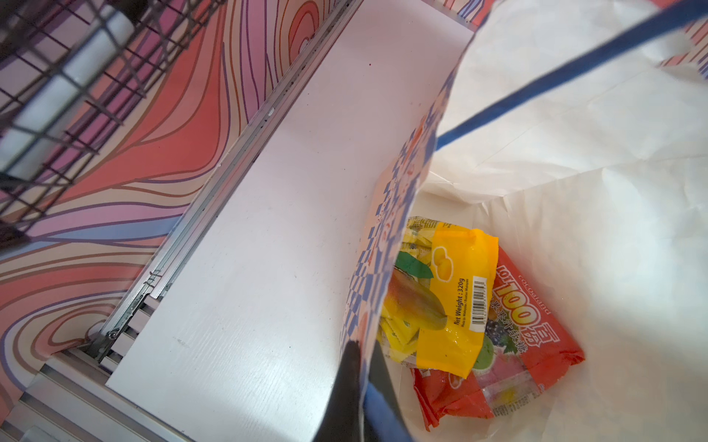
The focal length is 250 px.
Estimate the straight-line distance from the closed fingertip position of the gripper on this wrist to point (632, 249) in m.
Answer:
0.220

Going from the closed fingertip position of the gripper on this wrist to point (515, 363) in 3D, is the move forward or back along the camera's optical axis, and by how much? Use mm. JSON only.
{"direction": "forward", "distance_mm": 160}

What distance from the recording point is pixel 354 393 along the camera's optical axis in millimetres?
68

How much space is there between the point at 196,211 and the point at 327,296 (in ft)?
0.753

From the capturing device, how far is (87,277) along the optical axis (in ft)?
0.924

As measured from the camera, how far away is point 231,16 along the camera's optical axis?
286 mm

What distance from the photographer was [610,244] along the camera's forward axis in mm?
193

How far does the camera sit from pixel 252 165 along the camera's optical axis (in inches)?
14.02

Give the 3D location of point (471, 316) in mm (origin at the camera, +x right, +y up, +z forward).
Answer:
(115, -93, 245)

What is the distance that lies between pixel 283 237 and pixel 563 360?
1.088ft

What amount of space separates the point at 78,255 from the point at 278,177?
0.225m

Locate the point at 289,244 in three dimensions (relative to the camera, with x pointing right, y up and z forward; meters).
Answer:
(-0.091, -0.035, 0.338)

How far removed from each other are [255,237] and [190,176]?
5.13 inches

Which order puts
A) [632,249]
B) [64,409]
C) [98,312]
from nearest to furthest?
[632,249], [64,409], [98,312]

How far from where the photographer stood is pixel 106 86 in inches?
8.23

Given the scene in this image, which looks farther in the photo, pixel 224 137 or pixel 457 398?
pixel 224 137

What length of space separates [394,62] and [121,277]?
0.501m

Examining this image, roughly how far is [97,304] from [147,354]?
9.3cm

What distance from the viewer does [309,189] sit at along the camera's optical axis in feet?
1.171

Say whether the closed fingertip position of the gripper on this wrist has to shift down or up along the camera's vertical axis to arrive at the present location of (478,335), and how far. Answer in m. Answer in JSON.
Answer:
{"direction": "down", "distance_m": 0.058}

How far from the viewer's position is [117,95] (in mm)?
221

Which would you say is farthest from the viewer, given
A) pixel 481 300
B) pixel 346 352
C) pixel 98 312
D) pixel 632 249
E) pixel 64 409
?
pixel 98 312

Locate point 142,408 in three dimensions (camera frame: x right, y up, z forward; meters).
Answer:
(-0.244, -0.206, 0.283)

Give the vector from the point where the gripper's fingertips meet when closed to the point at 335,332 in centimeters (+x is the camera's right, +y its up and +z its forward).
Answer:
(-2.6, -9.0, 22.6)

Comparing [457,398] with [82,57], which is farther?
[457,398]

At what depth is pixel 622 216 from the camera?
173 millimetres

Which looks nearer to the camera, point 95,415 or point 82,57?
point 82,57
